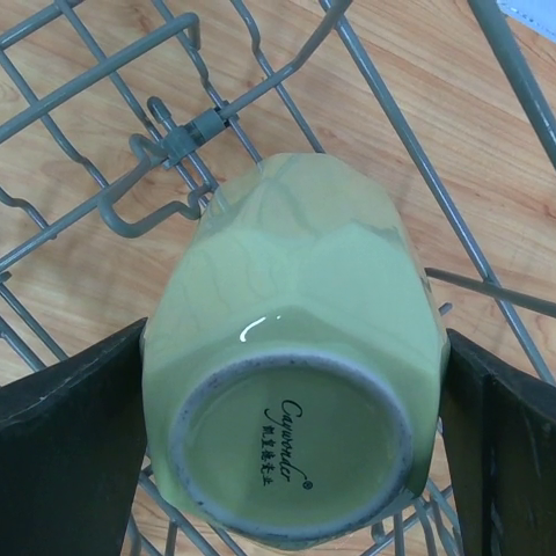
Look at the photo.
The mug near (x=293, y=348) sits 0.054 m from the gripper's fingertips.
